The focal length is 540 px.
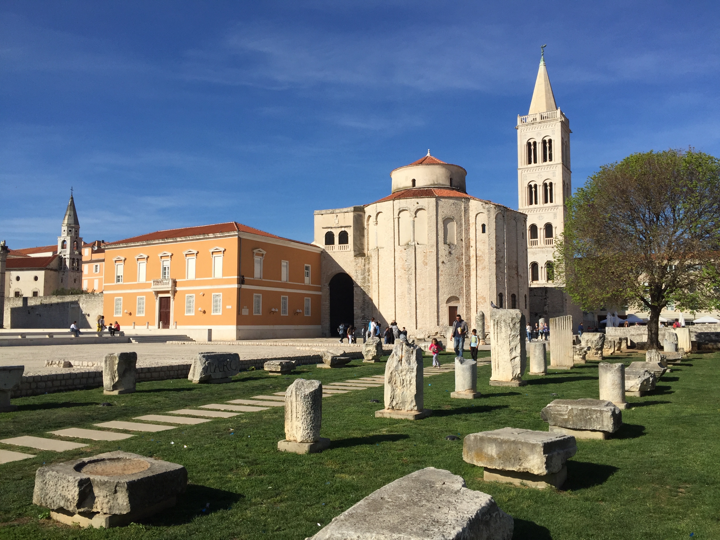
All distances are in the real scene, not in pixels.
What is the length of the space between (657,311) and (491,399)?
15.5 meters

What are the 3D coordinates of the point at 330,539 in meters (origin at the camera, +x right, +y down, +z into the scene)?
(-0.14, 1.33, 2.69)

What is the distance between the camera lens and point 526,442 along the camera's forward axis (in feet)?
16.4

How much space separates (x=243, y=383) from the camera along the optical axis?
12938 mm

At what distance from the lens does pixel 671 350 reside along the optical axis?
65.9 feet

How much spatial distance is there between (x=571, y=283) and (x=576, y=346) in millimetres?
6937

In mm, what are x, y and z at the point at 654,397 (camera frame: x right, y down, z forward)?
(5743, 2490, 10625)

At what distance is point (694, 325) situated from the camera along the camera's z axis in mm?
32031

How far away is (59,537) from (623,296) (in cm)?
2306

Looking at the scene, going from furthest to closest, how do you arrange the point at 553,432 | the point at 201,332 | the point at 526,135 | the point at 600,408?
the point at 526,135 → the point at 201,332 → the point at 600,408 → the point at 553,432

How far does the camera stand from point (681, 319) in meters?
36.2

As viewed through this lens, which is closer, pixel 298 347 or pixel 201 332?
pixel 298 347

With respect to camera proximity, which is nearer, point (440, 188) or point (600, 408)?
point (600, 408)

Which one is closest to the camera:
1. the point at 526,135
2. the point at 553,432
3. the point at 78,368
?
the point at 553,432

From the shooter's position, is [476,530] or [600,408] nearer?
[476,530]

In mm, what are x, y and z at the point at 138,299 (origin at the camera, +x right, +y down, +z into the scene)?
(-16098, 2123, 39562)

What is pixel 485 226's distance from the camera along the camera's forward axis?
3981 cm

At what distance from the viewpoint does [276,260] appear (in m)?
39.0

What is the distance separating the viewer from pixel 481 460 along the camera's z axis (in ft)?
17.0

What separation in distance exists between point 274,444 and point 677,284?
20.5 metres

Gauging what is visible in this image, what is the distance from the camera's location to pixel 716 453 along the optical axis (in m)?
6.10

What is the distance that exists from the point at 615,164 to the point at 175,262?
28449 millimetres

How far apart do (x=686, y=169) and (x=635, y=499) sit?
21224mm
